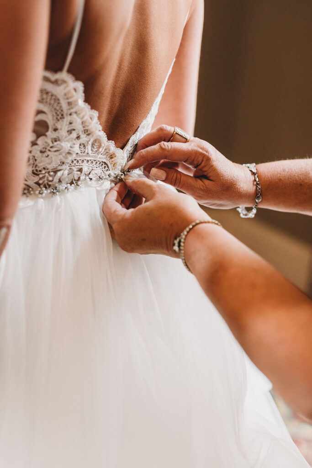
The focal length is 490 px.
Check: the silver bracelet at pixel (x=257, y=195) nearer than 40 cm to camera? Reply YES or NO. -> NO.
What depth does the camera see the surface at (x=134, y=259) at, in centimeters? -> About 50.1 cm.
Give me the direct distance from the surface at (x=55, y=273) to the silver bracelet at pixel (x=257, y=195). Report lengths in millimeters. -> About 248 mm.
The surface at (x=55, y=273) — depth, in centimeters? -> About 45.0 cm.
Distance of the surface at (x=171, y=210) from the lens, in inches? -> About 17.2 in.
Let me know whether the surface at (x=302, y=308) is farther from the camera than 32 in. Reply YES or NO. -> NO.
